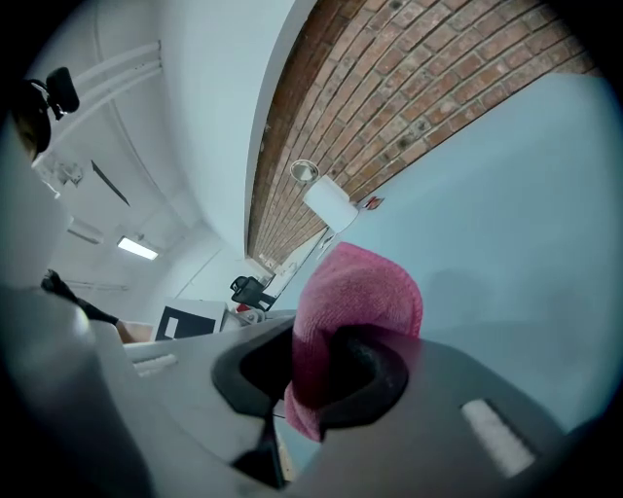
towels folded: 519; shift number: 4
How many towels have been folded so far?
So far, 519 towels have been folded.
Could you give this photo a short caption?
A gripper holds a pink cloth above a pale surface in a room with a brick wall.
Tell me the distance from the viewpoint to the spot at pixel 312,254.
The spot at pixel 312,254 is at a depth of 0.73 meters.
Let me know the depth of the spot at pixel 411,210.
The spot at pixel 411,210 sits 0.28 meters from the camera.
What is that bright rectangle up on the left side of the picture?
It is a lit ceiling light.
How far is the pink cloth located at 360,291 from me, looking through this camera?
Along the camera's viewing axis, the pink cloth located at 360,291 is 0.08 meters out.
Along the viewing direction, how far away is the spot at pixel 226,288?
From where the picture was taken, the spot at pixel 226,288 is about 3.58 meters away.
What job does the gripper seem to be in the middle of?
Moving or wiping with a cloth
